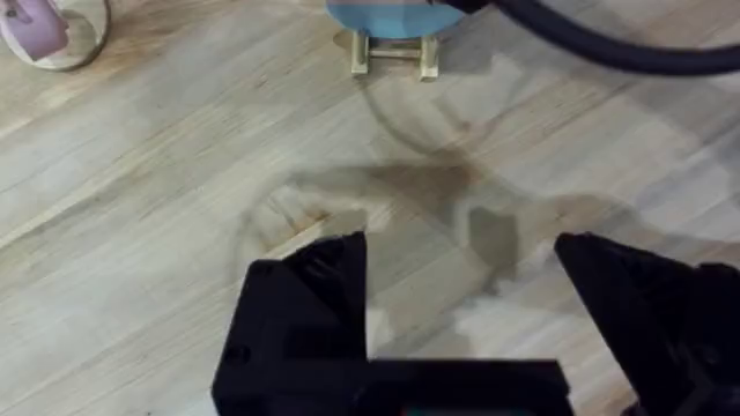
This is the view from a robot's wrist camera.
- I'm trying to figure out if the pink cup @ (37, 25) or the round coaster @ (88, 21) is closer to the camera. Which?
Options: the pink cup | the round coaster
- the pink cup
